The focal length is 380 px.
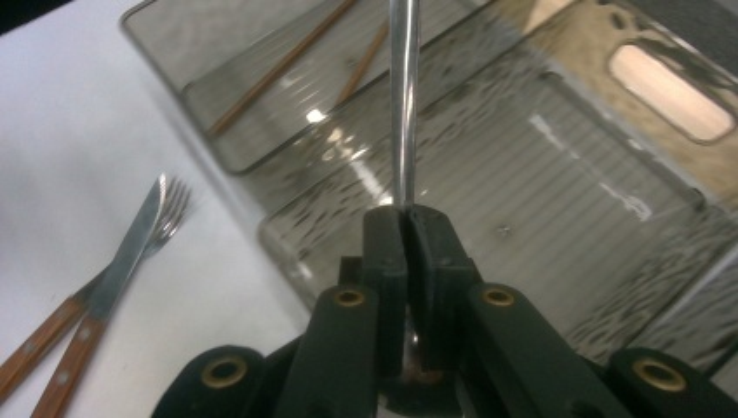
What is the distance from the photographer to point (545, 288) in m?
0.250

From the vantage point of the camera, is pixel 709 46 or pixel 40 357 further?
pixel 40 357

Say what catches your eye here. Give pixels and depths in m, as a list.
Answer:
- fork [169,204]: 0.284 m

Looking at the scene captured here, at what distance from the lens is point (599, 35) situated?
0.260m

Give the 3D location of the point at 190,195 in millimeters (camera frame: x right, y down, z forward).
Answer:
(-135, -10, 287)

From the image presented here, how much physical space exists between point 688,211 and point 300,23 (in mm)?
338

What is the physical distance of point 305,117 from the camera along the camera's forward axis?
0.992 feet

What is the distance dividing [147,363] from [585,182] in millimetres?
329

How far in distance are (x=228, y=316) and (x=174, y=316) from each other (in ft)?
0.124

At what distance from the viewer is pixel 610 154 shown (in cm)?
28.1

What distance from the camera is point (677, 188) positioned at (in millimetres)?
268

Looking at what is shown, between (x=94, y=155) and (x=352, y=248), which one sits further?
(x=94, y=155)

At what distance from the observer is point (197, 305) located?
0.851 ft

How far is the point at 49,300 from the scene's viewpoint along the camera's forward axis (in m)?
0.265

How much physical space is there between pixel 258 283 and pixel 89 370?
0.401 feet

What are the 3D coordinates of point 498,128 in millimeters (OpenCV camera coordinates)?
(100, -62, 291)

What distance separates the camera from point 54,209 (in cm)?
28.9

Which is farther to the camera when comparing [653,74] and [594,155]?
[594,155]
